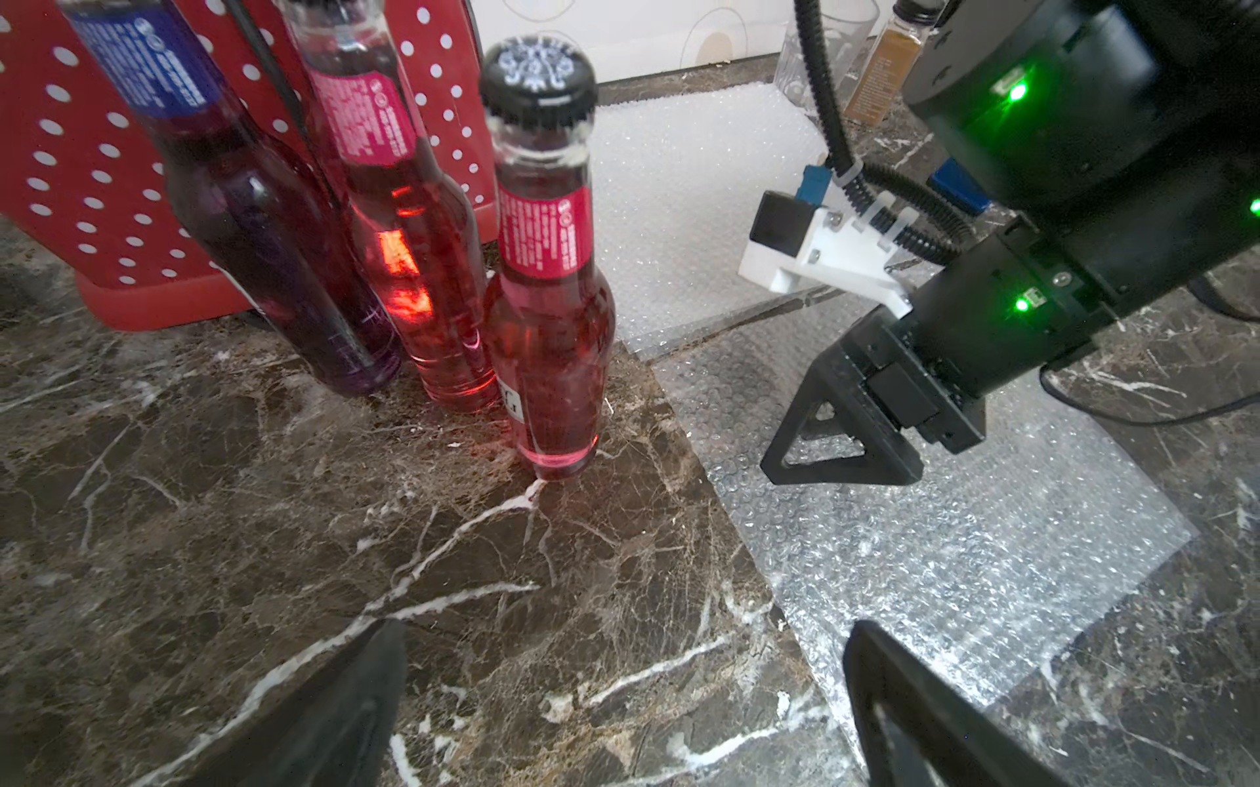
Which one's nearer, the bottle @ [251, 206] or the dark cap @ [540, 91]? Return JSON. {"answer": "dark cap"}
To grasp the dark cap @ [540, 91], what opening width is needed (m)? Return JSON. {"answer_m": 0.027}
